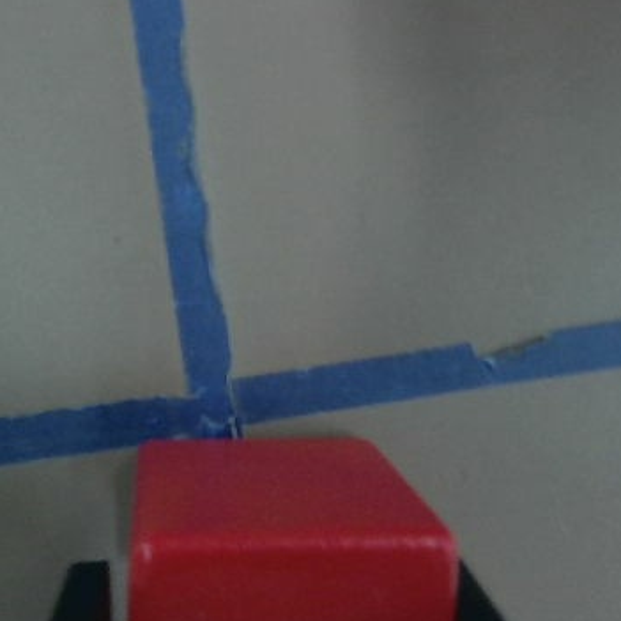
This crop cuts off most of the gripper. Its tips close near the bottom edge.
Is it an upward or downward move in the gripper's image to point at the red block?
Up
How far is the red block from me, looking through this camera?
About 121 mm
